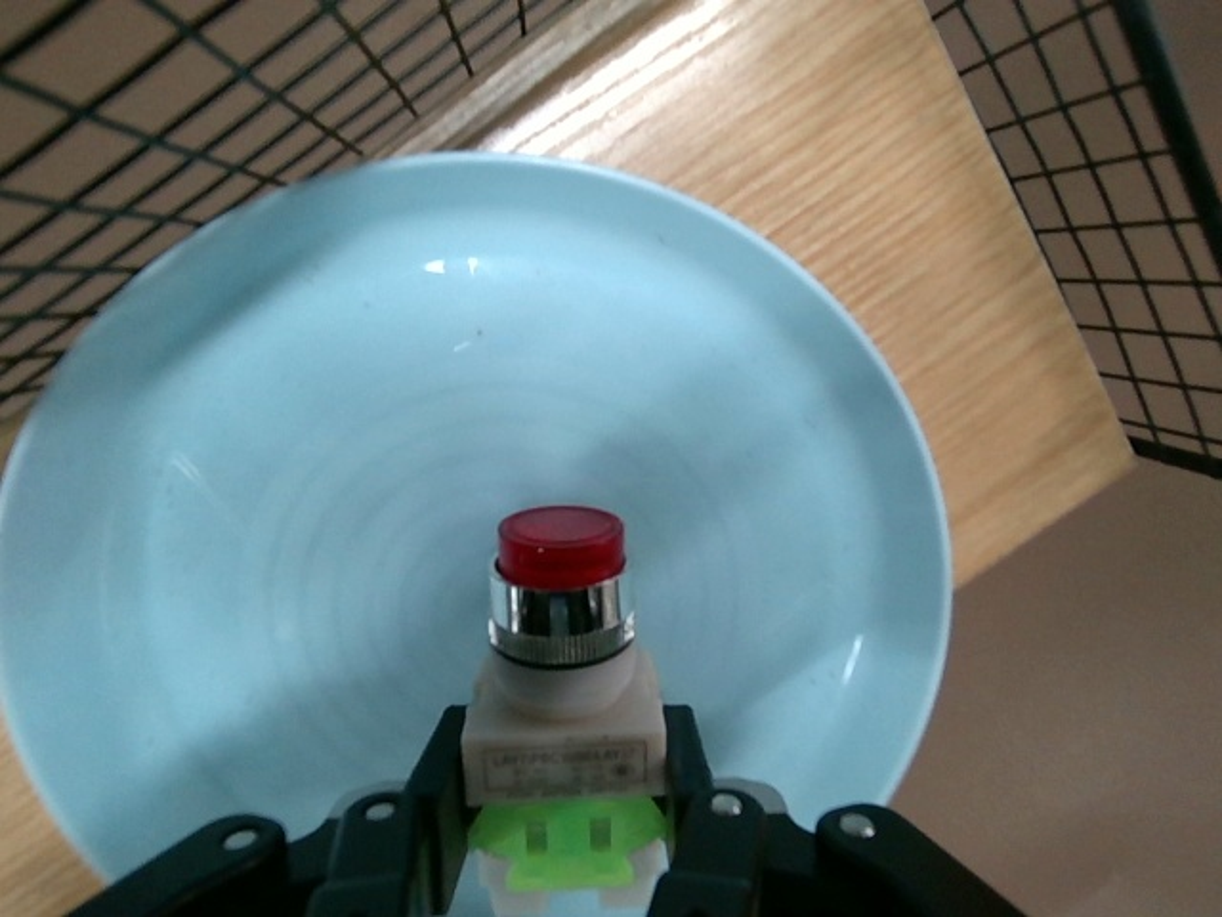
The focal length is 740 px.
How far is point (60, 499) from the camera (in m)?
0.134
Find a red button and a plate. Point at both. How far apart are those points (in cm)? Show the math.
Red button: at (558, 549), depth: about 12.2 cm
Plate: at (270, 467), depth: about 14.7 cm
Offset across the image: about 6.1 cm
Depth offset = 14.7 - 12.2 = 2.5 cm
Straight-line distance = sqrt(offset across the image^2 + depth offset^2) = sqrt(6.1^2 + 2.5^2) = 6.6 cm
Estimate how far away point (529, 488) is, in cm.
15.6
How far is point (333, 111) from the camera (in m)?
0.279
